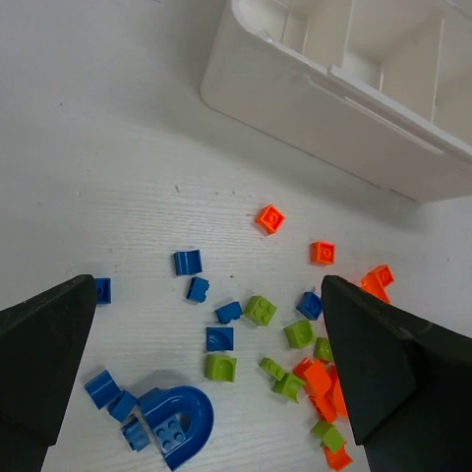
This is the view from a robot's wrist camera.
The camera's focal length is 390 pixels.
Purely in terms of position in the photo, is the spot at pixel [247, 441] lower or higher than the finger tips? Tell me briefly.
In the photo, the spot at pixel [247, 441] appears lower than the finger tips.
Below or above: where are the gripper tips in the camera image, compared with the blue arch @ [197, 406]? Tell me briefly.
The gripper tips appear above the blue arch @ [197, 406] in the camera image.
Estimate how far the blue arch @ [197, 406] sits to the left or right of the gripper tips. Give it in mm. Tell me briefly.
Taken left-right from the claw, the blue arch @ [197, 406] is located 14 millimetres to the left.
